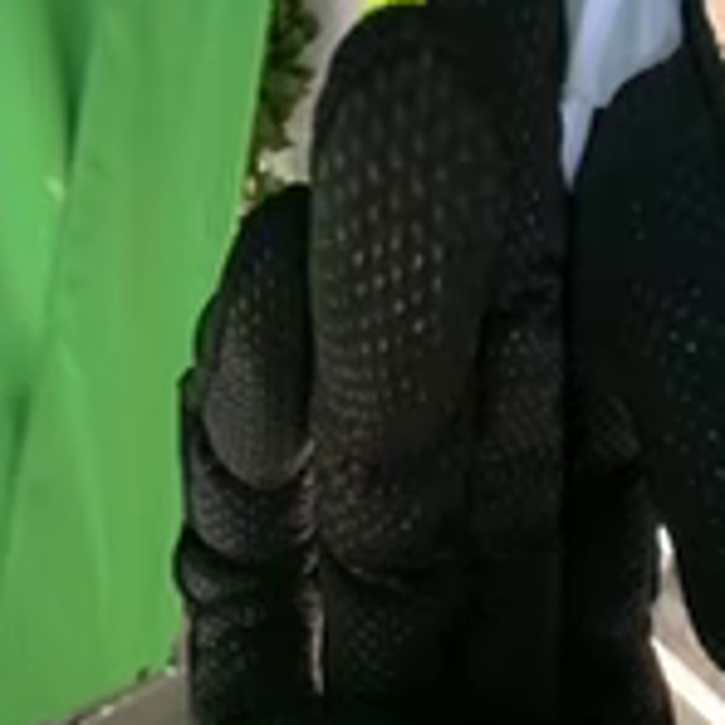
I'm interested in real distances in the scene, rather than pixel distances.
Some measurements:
Q1. Please compute the straight-line distance between pixel <164, 497> and pixel <144, 335>.
A1. It comes to 23.2 cm.

Q2. Find the distance between pixel <144, 335> and the camera.
A2. Its depth is about 121.7 cm.

Q3. How far from the camera would you say pixel <164, 497> is?
A3. The camera is 132.5 cm from pixel <164, 497>.

Q4. Find the depth of pixel <159, 173>.
A4. Roughly 117.3 cm.

Q5. Looking at this photo, what's the depth of pixel <2, 345>?
A5. Maybe 105.1 cm.

Q6. i need the depth for pixel <51, 458>
A6. About 113.1 cm.

